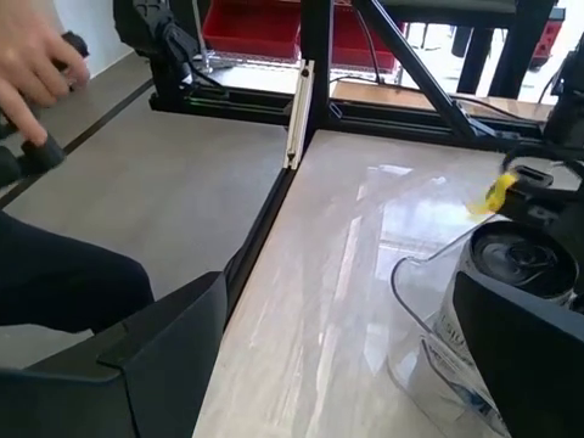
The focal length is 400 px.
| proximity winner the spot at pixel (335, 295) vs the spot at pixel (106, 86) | spot at pixel (335, 295) |
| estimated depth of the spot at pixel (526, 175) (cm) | 35.1 |
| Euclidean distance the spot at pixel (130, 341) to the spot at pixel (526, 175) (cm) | 37.7 |
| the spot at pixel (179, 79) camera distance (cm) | 65.0 |
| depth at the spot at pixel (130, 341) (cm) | 6.7 |
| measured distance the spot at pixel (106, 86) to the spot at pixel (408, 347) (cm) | 305.7 |
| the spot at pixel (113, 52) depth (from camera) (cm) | 328.8 |
